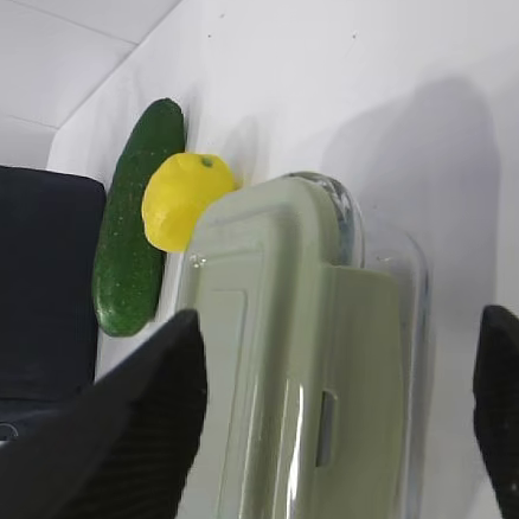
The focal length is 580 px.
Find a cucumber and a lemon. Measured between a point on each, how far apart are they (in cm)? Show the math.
Cucumber: pixel (129, 264), depth: about 39.1 cm
Lemon: pixel (190, 180), depth: about 30.9 cm
Offset in the image plane: about 7.9 cm
Depth offset = 39.1 - 30.9 = 8.2 cm
Total distance = sqrt(offset in the image plane^2 + depth offset^2) = sqrt(7.9^2 + 8.2^2) = 11.4 cm
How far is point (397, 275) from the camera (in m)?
0.213
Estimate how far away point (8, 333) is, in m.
0.463
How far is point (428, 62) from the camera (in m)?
0.222
